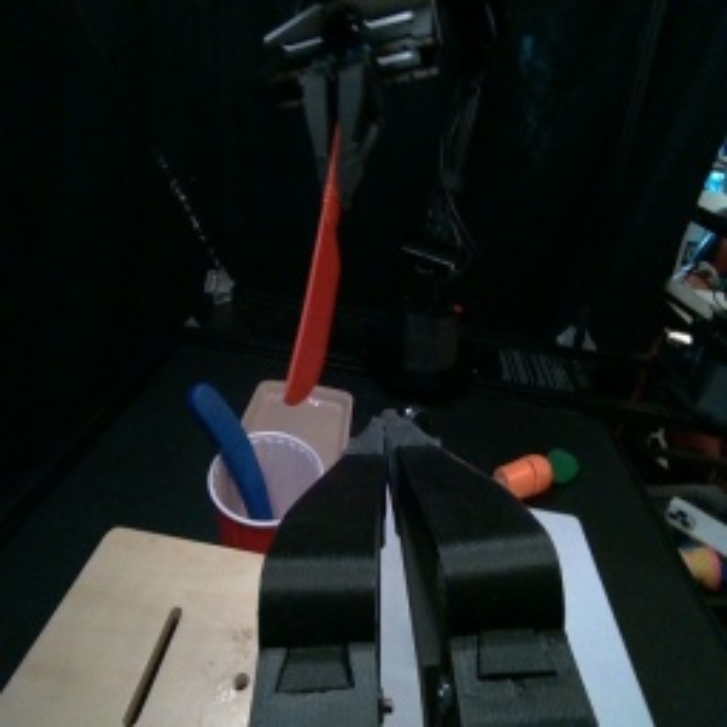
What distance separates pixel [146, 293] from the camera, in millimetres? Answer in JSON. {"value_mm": 733}
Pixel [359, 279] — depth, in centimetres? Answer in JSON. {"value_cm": 98.7}
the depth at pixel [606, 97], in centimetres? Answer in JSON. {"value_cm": 82.4}
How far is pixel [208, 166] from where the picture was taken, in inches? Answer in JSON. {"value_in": 35.3}
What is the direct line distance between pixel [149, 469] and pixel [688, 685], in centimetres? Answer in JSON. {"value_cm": 60.0}
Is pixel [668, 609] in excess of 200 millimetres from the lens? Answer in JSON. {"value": true}
